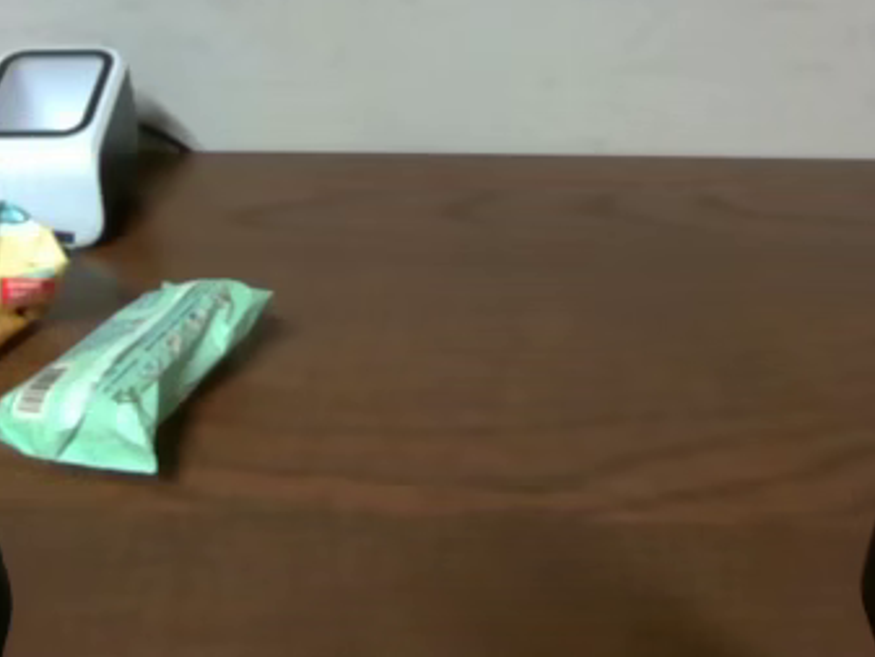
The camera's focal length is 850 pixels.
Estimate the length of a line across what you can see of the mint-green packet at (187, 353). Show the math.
True size ≈ 12.5 cm
Edges: (45, 459), (269, 294)
Apparent size = √((269 − 45)² + (459 − 294)²) = 278 px
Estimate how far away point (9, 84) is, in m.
0.506
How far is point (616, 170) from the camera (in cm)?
57.9
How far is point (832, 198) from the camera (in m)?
0.541
